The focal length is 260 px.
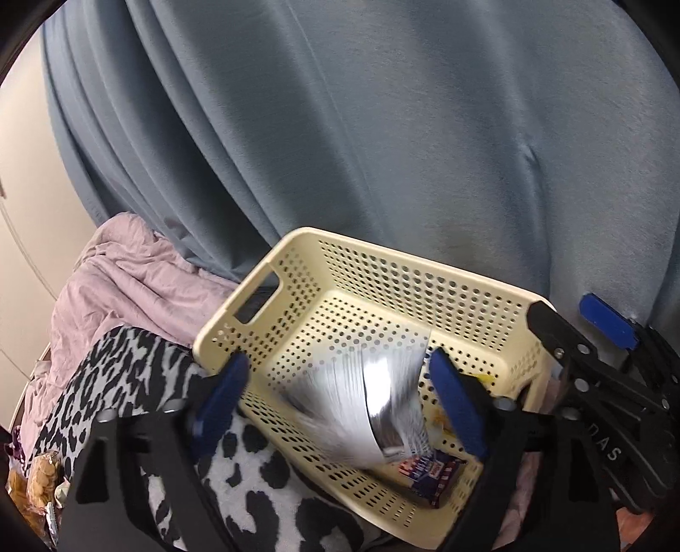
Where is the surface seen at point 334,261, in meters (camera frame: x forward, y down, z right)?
(0.311, -0.022, -0.005)

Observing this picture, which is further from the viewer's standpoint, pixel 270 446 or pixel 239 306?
pixel 239 306

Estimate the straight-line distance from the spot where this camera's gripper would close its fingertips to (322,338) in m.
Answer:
0.20

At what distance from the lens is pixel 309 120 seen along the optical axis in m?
0.25

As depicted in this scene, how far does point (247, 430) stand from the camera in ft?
0.46

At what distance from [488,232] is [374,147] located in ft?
0.43

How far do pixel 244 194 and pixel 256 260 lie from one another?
0.450ft

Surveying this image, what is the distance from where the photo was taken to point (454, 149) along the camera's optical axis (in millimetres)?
168

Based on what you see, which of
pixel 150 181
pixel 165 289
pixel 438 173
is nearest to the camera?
pixel 438 173

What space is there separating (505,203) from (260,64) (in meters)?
0.27

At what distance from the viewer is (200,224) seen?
1.108ft

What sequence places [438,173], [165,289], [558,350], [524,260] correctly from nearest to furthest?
[558,350] < [438,173] < [524,260] < [165,289]

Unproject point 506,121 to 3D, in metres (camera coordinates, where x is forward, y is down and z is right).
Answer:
(0.153, -0.131, 0.138)

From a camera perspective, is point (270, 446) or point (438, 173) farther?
point (438, 173)

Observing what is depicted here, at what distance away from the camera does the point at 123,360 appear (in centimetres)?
20.2

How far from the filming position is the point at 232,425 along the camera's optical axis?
0.14 meters

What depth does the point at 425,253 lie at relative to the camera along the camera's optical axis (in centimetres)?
28.1

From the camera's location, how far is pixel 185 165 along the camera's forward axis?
0.28m

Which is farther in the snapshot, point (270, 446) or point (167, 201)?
point (167, 201)

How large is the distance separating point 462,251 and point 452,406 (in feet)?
0.64

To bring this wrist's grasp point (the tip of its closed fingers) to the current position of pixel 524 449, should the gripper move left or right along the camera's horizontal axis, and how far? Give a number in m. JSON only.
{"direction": "right", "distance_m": 0.051}

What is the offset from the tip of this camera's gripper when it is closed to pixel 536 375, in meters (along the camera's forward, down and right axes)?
(0.002, 0.031, 0.135)

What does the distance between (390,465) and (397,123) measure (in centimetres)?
28.5

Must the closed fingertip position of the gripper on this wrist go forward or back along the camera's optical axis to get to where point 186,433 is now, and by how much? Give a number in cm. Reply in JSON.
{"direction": "back", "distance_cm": 7.0}

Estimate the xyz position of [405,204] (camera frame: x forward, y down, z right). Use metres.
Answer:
(0.248, -0.076, 0.066)

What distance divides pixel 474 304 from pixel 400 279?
0.08 m

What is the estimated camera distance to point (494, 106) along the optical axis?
0.14 metres
